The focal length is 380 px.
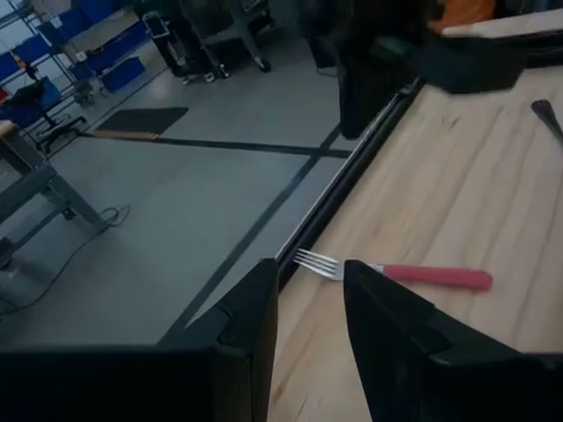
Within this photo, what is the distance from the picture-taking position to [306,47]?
3596 millimetres

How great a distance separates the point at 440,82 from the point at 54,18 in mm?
5717

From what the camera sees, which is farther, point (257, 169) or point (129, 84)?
point (129, 84)

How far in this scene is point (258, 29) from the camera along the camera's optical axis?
12.573ft

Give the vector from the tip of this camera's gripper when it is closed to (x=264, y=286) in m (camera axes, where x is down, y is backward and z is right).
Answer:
(-0.003, 0.024, -0.015)

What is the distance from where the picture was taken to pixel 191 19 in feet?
11.805

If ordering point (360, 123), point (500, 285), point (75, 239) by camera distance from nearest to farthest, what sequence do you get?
point (360, 123) < point (500, 285) < point (75, 239)

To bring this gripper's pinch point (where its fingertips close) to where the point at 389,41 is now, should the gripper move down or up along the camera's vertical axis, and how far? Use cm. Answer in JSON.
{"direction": "up", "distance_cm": 12.3}

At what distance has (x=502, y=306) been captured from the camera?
318 mm

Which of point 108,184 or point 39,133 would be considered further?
point 39,133

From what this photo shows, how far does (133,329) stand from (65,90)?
4193 millimetres

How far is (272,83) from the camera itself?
3261 millimetres

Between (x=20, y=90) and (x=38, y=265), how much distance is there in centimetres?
277.9

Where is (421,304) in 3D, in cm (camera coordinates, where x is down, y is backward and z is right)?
(1.9, -7.8, 2.9)

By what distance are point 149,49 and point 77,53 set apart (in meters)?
0.928

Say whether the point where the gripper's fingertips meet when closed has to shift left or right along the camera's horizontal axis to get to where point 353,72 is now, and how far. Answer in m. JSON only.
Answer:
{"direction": "right", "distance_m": 0.036}

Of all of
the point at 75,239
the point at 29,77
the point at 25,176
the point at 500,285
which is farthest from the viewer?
the point at 29,77

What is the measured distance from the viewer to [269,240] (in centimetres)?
181.2

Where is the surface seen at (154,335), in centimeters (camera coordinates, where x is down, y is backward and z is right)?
(54.9, -166.0, -55.8)

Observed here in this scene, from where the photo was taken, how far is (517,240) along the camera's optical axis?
1.168ft

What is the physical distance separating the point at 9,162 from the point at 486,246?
254.5cm

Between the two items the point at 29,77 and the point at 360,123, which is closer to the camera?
the point at 360,123

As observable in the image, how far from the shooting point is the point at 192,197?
2.400 meters

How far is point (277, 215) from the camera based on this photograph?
1931 millimetres

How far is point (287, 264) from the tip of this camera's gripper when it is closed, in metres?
0.326

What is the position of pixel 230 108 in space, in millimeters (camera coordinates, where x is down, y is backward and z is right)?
(-870, -3234, -432)

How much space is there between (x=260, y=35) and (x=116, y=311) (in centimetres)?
333.7
